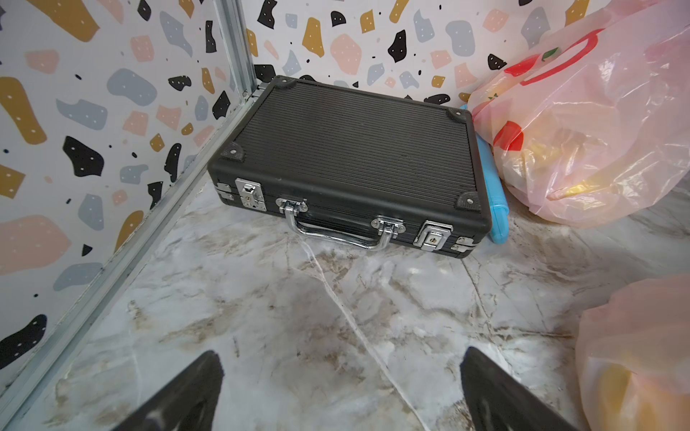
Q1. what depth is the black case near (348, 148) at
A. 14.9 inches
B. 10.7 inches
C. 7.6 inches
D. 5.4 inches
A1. B

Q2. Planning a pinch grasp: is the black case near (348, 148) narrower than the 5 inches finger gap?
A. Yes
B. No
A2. B

